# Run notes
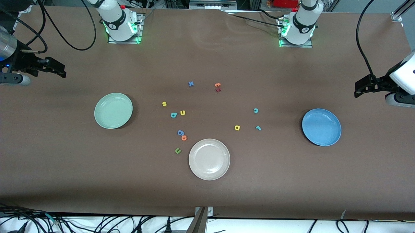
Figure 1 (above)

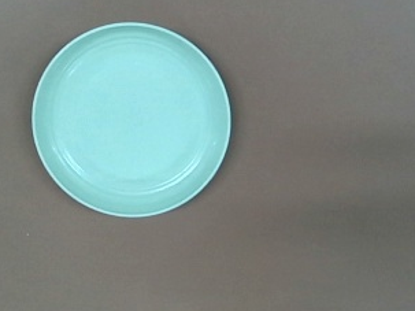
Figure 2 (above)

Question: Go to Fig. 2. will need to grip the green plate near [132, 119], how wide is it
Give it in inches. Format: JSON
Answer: {"result_in": 7.9}

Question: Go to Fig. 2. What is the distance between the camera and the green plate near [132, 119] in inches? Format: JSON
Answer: {"result_in": 21.6}

